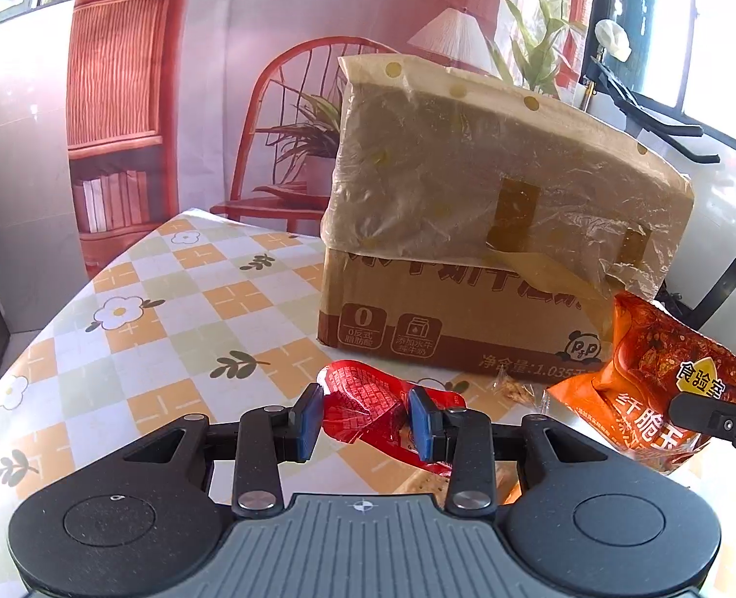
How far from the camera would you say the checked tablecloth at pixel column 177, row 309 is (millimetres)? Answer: 313 millimetres
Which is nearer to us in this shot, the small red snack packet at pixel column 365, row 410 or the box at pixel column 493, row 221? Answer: the small red snack packet
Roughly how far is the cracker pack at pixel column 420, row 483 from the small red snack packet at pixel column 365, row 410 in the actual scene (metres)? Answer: 0.112 metres
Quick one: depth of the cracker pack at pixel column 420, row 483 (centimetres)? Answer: 21.1 centimetres
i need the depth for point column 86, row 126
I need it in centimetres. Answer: 41.5 centimetres
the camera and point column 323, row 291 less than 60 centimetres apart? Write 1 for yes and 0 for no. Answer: 1
